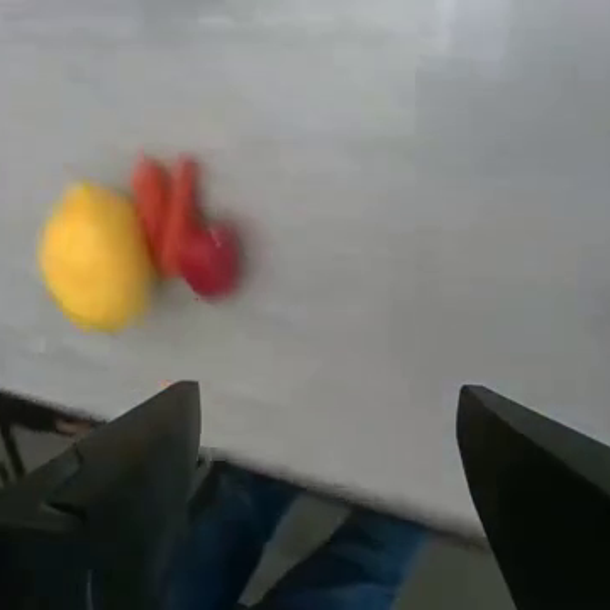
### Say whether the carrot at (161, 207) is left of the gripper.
Yes.

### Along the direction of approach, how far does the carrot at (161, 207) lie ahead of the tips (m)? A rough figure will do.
0.16 meters.

